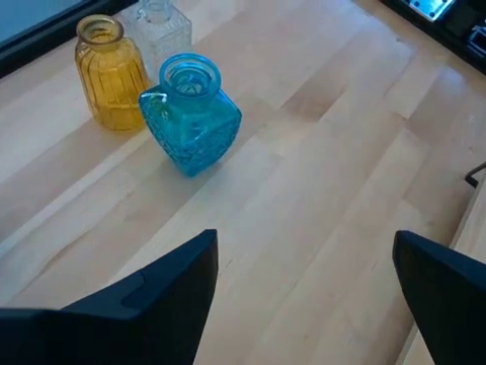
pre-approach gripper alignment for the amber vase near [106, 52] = 155 mm left, 68 mm up
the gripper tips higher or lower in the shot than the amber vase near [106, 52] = lower
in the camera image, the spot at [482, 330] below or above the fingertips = below
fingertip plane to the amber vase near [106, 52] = 204 mm
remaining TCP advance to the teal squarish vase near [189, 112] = 175 mm
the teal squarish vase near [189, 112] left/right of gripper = left
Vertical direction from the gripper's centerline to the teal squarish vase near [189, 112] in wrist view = up
